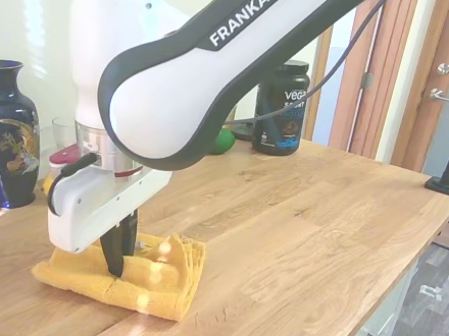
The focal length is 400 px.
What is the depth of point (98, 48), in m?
0.368
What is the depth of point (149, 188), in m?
0.520
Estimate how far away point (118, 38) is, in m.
0.365
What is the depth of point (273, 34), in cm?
25.9
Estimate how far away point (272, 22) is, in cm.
25.7
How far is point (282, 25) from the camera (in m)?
0.257
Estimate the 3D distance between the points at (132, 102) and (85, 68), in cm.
12.2
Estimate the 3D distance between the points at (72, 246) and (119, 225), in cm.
8.9
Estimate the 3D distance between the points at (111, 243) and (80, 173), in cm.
12.8
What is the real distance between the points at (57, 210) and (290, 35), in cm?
27.0
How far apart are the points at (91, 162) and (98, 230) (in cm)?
7.9
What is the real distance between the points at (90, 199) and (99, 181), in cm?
2.1
